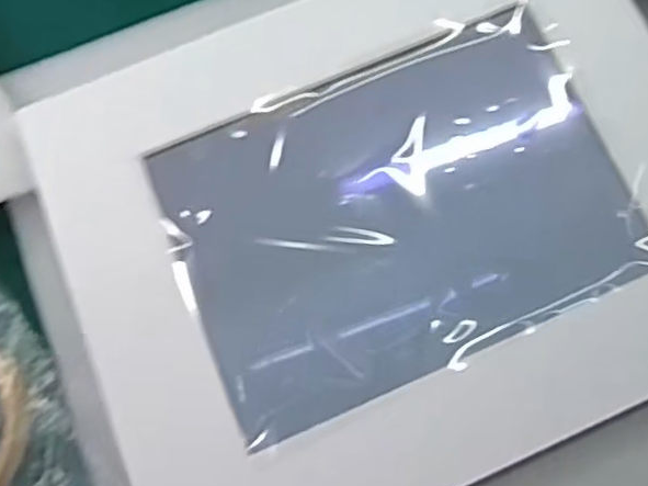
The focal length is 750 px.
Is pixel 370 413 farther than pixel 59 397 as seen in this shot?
No

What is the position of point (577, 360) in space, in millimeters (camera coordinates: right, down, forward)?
(112, 52, 317)

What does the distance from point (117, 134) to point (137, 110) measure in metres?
0.015

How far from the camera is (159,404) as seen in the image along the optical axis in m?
0.345

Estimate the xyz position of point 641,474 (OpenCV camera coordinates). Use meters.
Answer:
(0.139, 0.102, 0.310)

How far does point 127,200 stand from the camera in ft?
1.242

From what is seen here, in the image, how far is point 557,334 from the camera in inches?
12.57

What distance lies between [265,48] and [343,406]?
0.181 metres

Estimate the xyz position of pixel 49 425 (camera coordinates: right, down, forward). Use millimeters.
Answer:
(-123, 85, 376)

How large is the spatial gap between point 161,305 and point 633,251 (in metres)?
0.216

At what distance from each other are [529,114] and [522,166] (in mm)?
27

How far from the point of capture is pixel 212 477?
1.088ft

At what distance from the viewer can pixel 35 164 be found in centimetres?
39.4

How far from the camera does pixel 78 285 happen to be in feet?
1.218

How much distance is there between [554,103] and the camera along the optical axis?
0.357 meters

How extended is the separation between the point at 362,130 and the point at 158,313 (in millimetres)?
127

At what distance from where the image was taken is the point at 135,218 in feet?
1.230

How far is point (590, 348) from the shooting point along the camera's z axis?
0.317m

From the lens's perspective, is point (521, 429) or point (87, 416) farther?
point (87, 416)

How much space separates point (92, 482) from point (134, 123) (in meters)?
0.168
